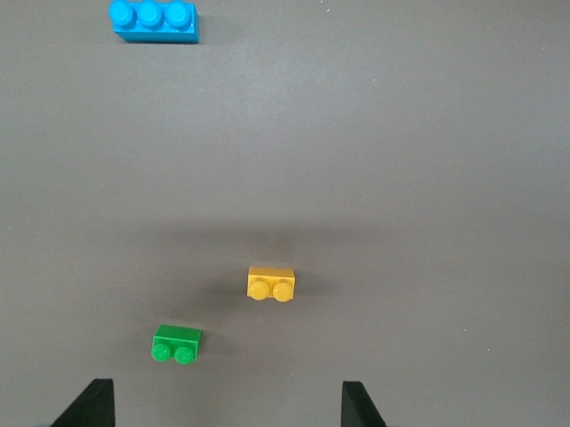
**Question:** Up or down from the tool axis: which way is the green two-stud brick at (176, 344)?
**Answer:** down

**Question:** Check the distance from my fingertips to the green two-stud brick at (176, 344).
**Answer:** ~39.3 cm

